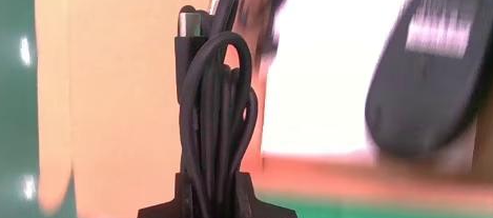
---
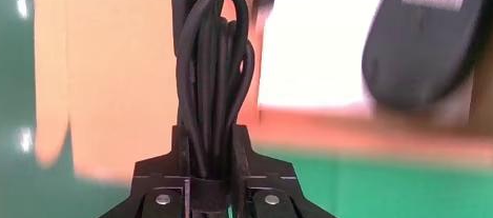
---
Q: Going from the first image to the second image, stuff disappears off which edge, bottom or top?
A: top
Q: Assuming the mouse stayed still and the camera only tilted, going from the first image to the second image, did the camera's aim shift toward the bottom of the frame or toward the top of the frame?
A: toward the bottom of the frame
